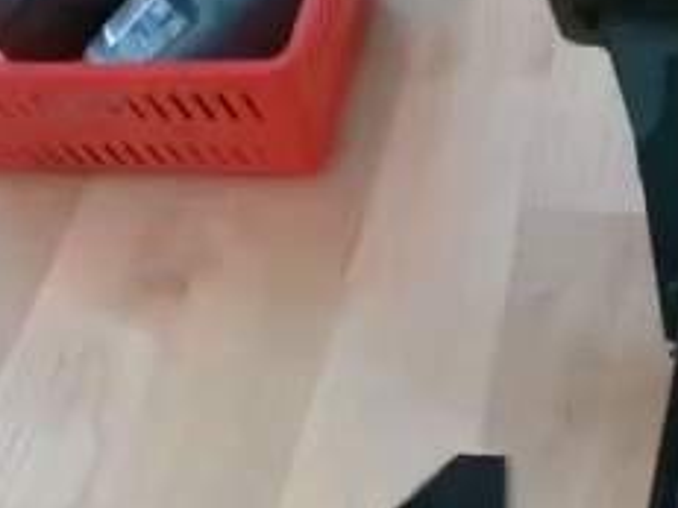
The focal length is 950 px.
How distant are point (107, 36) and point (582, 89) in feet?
0.483

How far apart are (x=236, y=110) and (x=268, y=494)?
104 mm

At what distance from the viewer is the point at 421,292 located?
0.265 m

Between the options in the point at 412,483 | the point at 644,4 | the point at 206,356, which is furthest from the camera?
the point at 206,356

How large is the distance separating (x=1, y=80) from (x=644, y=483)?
20.0cm

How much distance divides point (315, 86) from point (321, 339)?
71mm

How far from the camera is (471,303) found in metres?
0.258

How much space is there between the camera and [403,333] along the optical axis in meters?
0.259

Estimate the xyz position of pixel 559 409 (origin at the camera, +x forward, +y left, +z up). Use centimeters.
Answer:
(23.3, -5.5, -3.9)

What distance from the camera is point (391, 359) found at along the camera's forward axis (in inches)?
10.05

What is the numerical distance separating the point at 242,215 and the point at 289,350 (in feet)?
0.172

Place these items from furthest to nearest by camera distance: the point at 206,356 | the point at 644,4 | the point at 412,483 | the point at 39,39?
the point at 39,39, the point at 206,356, the point at 412,483, the point at 644,4

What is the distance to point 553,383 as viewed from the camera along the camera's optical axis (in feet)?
0.778

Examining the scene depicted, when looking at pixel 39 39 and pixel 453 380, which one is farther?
pixel 39 39

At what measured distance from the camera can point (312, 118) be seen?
0.278m

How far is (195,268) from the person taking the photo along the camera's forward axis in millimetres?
293

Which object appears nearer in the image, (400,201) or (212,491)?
(212,491)

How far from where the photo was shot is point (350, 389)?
254mm

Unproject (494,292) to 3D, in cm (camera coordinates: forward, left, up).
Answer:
(25.8, -4.3, -1.1)

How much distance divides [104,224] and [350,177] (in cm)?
7.9

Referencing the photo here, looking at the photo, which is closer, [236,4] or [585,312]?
[585,312]

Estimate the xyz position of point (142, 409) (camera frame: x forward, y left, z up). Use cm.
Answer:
(26.9, 5.2, -4.3)

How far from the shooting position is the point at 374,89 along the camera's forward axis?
0.316 m
